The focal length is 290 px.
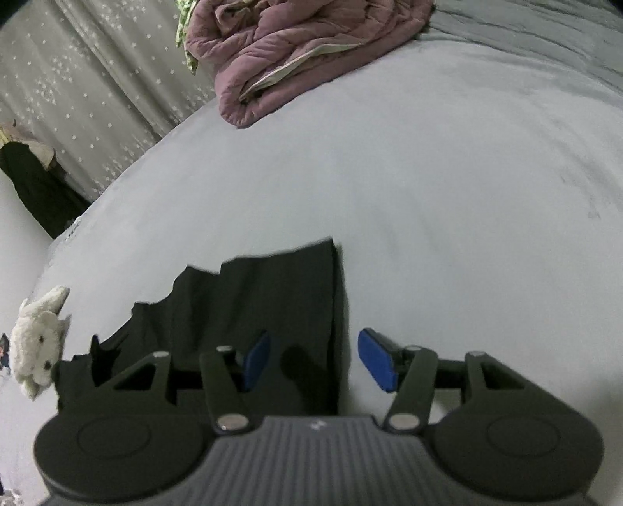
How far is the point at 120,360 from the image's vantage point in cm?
22.2

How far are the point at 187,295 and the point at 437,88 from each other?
34.0 cm

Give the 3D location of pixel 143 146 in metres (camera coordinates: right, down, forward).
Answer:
(-1.306, -0.910, 1.759)

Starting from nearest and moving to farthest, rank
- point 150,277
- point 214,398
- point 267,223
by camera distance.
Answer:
point 214,398, point 267,223, point 150,277

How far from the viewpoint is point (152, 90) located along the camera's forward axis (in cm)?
149.6

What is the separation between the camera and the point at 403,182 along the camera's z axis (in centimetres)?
20.5

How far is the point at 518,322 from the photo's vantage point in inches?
4.53

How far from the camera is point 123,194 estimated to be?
0.72 metres

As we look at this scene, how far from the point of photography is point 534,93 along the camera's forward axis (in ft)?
0.62

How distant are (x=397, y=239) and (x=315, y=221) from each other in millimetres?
72

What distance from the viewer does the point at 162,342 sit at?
0.697ft

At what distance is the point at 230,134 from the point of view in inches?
19.90

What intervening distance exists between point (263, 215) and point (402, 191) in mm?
131

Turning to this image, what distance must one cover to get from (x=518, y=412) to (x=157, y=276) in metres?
0.35

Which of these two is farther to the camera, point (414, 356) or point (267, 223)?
point (267, 223)

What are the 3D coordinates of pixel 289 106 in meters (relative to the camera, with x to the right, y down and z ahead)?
(-0.050, -0.284, 0.454)

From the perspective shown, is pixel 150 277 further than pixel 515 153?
Yes

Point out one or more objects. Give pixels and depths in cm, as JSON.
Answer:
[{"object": "bed", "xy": [428, 195], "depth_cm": 18.7}]
